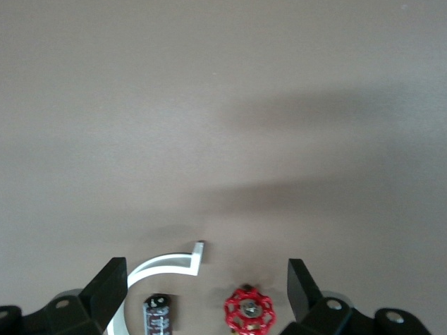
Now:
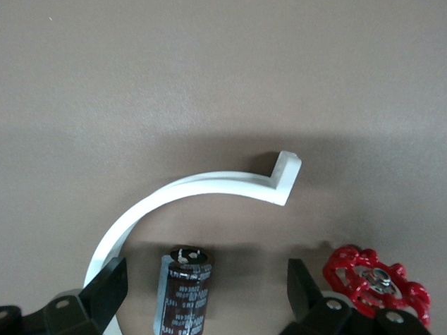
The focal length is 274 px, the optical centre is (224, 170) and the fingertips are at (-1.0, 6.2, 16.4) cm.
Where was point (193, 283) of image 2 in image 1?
[159, 317]
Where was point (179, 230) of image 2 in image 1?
[153, 286]
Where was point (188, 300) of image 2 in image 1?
[157, 326]
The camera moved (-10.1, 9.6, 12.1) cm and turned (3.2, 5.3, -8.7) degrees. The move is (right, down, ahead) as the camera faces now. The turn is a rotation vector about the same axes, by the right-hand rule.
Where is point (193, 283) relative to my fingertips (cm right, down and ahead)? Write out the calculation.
Match in image 1: (159, 317)
Lens distortion: small
With the camera's turn undone = (159, 317) rotated by (-3.2, -5.3, 8.7) degrees = (105, 328)
Disparity in x = 105 - 193 = -88 px
Pixels from centre = 105 - 224 = -119 px
Depth = (focal length · move right - pixels from centre · move ahead) / disparity = (274 · (-10.1) - (-119) · 12.1) / (-88) = (-2767.4 - (-1439.9)) / (-88) = -1327.5 / (-88) = 15.1 cm
Right of the camera = (x - centre x) · depth / focal length = (193 - 224) · 15.1 / 274 = -1.7 cm
Down from the camera = (y - centre y) · depth / focal length = (283 - 170) · 15.1 / 274 = 6.2 cm
From the fingertips = (right, down, depth) - fingertips = (-1.7, 6.2, 15.1) - (-1.0, 6.2, 16.4) = (-0.7, 0.0, -1.3) cm
If I closed now, would that point be between the fingertips? yes
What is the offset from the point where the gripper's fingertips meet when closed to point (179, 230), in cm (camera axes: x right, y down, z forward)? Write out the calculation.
Match in image 1: (153, 286)
Lens distortion: small
With the camera's turn undone = (153, 286) rotated by (-3.2, -5.3, 8.7) degrees = (104, 294)
Disparity in x = 104 - 179 = -75 px
Pixels from centre = 104 - 224 = -120 px
Depth = (focal length · move right - pixels from centre · move ahead) / disparity = (274 · (-10.1) - (-120) · 12.1) / (-75) = (-2767.4 - (-1452)) / (-75) = -1315.4 / (-75) = 17.5 cm
Right of the camera = (x - centre x) · depth / focal length = (179 - 224) · 17.5 / 274 = -2.9 cm
Down from the camera = (y - centre y) · depth / focal length = (230 - 170) · 17.5 / 274 = 3.8 cm
From the fingertips = (right, down, depth) - fingertips = (-2.9, 3.8, 17.5) - (-1.0, 6.2, 16.4) = (-1.9, -2.4, 1.1) cm
If I closed now, would that point be between the fingertips? no
